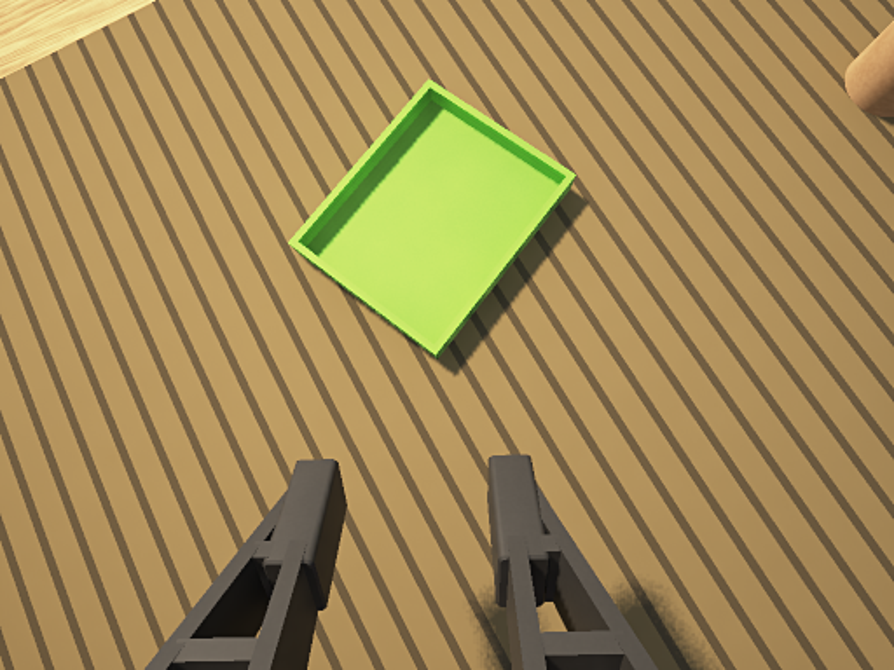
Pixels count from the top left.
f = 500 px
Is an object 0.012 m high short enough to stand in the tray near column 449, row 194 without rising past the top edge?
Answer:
Nope.
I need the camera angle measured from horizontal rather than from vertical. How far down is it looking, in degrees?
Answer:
78°.
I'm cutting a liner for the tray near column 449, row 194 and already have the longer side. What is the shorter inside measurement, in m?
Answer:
0.066 m.
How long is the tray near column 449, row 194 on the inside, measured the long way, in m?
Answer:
0.081 m.
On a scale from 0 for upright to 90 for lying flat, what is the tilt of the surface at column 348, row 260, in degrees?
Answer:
90°.
